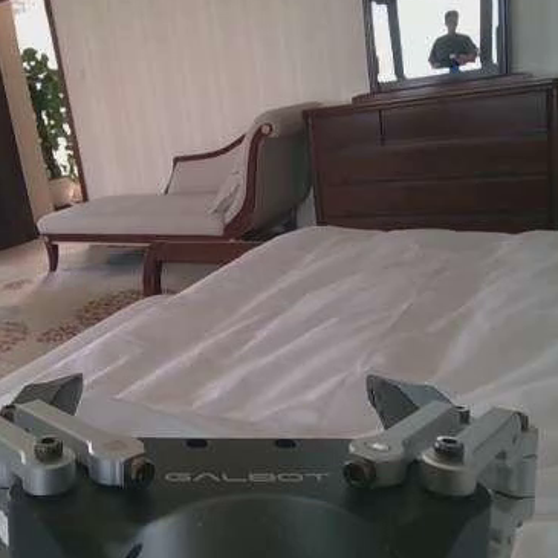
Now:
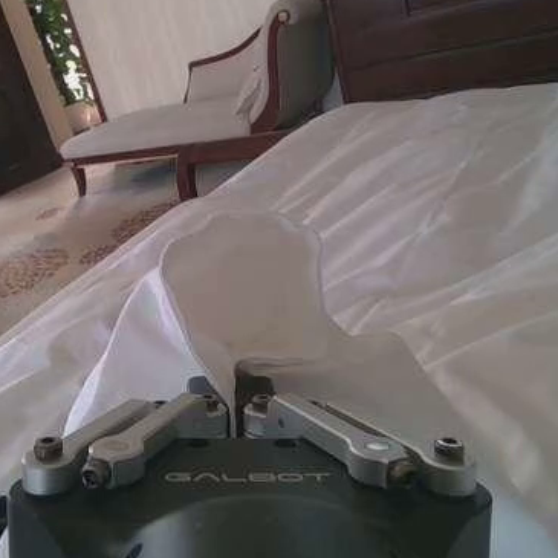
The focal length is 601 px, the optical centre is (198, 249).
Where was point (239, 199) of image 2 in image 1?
[193, 310]
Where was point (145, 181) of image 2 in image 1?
[117, 264]
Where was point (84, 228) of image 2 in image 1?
[49, 305]
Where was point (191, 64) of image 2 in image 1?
[176, 159]
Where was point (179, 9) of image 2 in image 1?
[171, 107]
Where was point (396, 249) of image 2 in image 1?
[329, 386]
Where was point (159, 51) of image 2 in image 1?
[147, 142]
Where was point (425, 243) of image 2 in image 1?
[356, 383]
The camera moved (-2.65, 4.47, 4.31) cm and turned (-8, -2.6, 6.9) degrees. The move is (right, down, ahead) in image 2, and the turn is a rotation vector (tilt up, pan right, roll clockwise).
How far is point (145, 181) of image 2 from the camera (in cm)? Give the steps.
Same point in image 1: (117, 264)
Lens distortion: small
Without the rotation = (117, 264) rotated by (8, 2.6, -6.9) degrees = (142, 188)
Parallax in y = 188 − 181 = 7 px, too small to triangulate
Depth ≈ 404.6 cm
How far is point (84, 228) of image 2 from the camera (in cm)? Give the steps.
Same point in image 1: (49, 305)
Lens distortion: small
Without the rotation = (49, 305) rotated by (8, 2.6, -6.9) degrees = (81, 237)
Parallax in y = 237 − 228 = 9 px, too small to triangulate
Depth ≈ 345.5 cm
